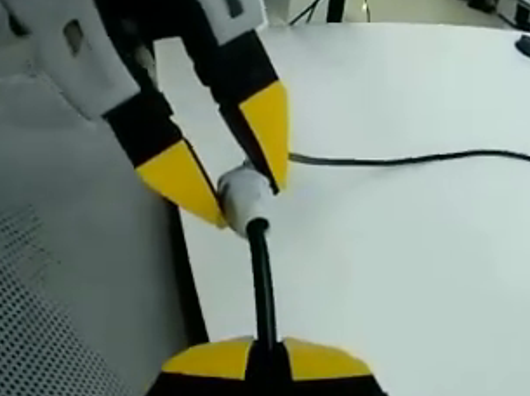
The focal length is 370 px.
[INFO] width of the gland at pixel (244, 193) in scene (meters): 0.02
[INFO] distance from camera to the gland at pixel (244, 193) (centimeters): 14
